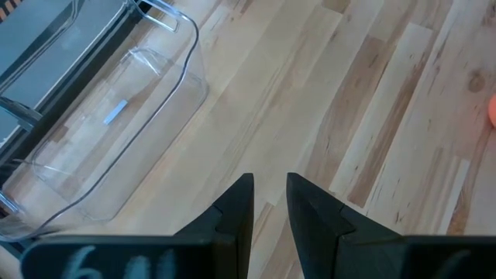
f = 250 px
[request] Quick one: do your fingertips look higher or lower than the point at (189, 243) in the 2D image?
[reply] Higher.
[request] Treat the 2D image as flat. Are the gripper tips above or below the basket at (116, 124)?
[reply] Below.
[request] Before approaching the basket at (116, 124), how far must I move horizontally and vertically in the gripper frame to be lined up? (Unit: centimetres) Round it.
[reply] 19 centimetres left, 4 centimetres down.
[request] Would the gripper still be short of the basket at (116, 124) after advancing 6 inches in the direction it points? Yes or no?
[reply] Yes.
